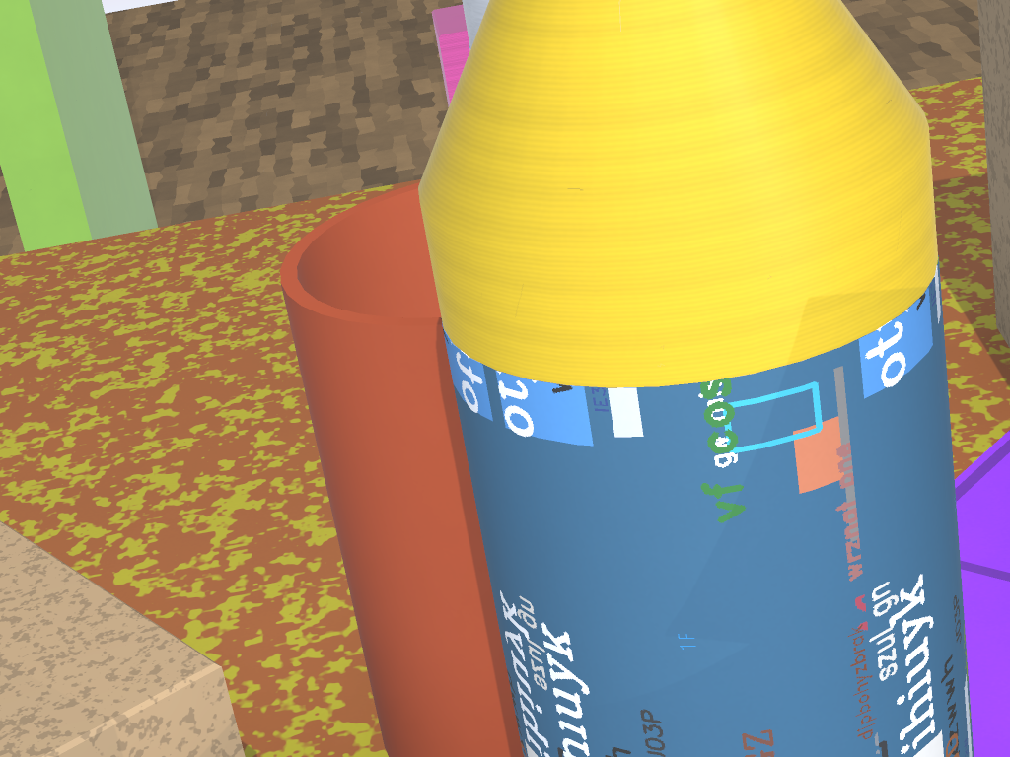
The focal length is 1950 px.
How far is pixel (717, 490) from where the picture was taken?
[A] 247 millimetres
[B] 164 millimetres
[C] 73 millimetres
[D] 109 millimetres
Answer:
[A]
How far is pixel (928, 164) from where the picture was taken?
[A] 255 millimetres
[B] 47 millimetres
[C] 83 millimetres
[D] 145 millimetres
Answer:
[A]
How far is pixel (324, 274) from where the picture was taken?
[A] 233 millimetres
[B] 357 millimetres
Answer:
[B]
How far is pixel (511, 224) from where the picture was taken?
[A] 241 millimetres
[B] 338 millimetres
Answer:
[A]
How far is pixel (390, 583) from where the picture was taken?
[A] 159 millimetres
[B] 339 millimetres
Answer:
[B]
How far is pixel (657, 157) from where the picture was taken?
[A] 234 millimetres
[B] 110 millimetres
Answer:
[A]
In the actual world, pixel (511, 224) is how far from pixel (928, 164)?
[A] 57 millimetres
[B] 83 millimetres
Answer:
[A]
